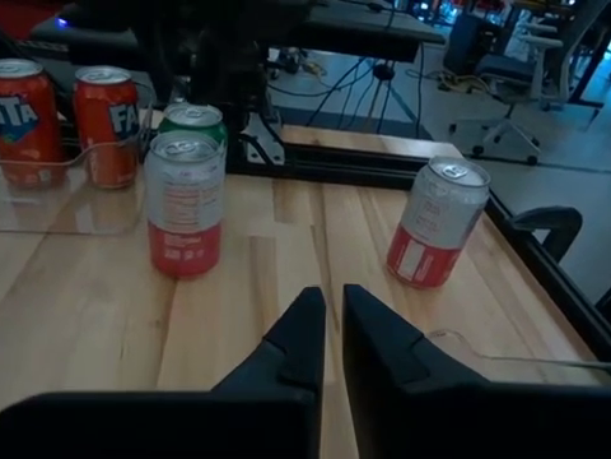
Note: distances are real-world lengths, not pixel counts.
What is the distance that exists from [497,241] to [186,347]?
396mm

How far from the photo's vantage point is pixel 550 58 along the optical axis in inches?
111.26

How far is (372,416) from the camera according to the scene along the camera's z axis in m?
0.074

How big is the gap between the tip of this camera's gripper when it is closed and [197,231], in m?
0.257

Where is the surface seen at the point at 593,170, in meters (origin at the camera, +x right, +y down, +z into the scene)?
(2.178, -0.448, 3.227)

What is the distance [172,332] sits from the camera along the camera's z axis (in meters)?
0.330

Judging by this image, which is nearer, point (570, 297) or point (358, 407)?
point (358, 407)

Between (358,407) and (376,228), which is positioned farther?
(376,228)

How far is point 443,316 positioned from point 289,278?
151 millimetres

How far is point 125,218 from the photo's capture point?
0.432 m

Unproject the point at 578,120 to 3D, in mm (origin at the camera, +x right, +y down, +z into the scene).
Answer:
(2635, -1054, 4116)

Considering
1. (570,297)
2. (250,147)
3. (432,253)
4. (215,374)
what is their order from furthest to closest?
(250,147)
(570,297)
(432,253)
(215,374)

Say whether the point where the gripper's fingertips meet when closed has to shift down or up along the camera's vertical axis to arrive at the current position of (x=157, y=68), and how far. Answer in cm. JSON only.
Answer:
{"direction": "up", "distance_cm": 15.8}

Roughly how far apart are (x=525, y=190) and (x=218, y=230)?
9.329 feet

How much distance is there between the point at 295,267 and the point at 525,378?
22.4cm

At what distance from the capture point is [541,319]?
0.422 meters

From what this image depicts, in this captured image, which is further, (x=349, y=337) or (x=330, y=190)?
(x=330, y=190)

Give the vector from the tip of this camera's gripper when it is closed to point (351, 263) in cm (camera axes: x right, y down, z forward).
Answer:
(4.4, 1.7, 33.2)

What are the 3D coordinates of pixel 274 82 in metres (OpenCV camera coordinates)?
(-0.271, -1.259, 3.528)

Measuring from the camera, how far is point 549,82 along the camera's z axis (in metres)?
2.874

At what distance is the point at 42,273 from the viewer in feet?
1.158

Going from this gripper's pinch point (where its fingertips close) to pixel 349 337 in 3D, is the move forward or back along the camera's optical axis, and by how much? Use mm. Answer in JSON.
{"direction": "back", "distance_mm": 21}

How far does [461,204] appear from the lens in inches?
14.38

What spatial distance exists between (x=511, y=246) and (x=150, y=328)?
0.428 meters

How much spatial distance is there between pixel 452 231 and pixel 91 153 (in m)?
0.375

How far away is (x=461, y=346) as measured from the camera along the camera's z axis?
37.5 centimetres

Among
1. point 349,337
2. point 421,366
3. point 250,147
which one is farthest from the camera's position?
point 250,147
